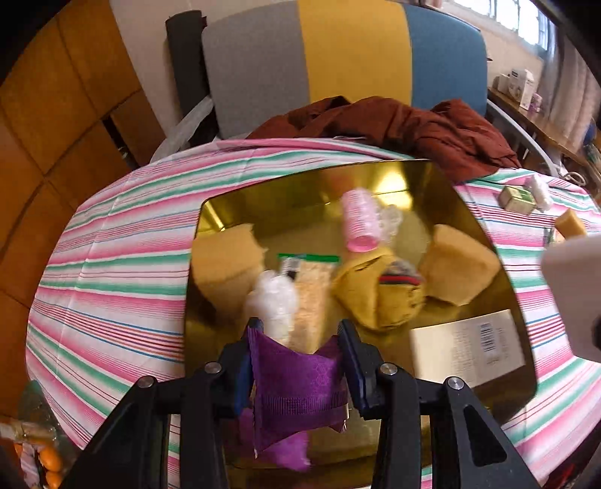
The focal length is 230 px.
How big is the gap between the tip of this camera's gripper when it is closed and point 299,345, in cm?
5.2

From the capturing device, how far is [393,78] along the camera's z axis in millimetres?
570

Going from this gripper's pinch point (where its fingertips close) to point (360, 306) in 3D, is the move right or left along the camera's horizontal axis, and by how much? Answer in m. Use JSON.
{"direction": "right", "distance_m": 0.048}

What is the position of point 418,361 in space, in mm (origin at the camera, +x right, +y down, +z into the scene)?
(75, 62, 122)

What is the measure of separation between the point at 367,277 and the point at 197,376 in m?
0.141

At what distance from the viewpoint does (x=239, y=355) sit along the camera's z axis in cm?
8.6

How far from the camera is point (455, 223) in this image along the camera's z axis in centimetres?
20.8

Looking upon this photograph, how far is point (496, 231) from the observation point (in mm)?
227

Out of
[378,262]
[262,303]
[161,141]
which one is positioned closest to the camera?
[262,303]

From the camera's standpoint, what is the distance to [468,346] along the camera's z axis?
11.9 cm

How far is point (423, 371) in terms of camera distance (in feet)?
0.386

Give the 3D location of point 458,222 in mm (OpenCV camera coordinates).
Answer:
(169, -43, 201)

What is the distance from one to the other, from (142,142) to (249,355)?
4.208 ft

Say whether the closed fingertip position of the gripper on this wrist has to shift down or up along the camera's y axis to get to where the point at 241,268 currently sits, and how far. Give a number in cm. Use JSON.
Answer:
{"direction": "up", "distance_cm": 3.1}

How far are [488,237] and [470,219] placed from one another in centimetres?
2.9

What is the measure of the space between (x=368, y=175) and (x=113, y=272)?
0.396m

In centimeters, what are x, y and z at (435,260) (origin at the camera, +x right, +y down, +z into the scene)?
(11.0, -0.1, 16.4)

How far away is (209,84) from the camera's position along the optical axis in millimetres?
637

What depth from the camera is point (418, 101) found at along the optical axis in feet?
2.024

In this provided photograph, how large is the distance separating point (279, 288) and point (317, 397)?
0.283 ft

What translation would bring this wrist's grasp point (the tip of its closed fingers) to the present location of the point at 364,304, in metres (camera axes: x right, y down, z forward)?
(0.051, -0.002, 0.041)

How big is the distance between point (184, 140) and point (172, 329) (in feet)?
1.959

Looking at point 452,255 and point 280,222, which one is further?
point 280,222

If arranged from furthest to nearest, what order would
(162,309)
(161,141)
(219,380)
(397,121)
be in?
1. (161,141)
2. (397,121)
3. (162,309)
4. (219,380)

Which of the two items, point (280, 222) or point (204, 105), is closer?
point (280, 222)

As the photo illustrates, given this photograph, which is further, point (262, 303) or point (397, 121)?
point (397, 121)

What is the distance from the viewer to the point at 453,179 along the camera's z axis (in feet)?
0.867
